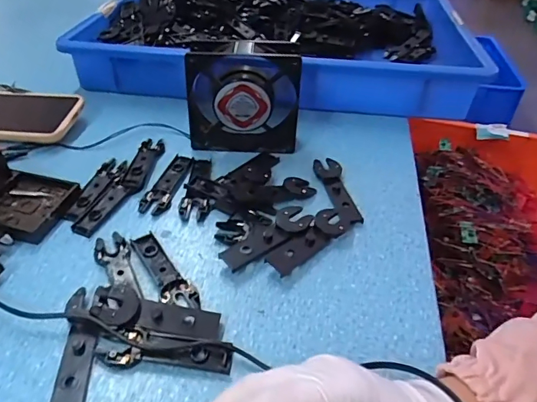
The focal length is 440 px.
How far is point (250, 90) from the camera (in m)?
0.470
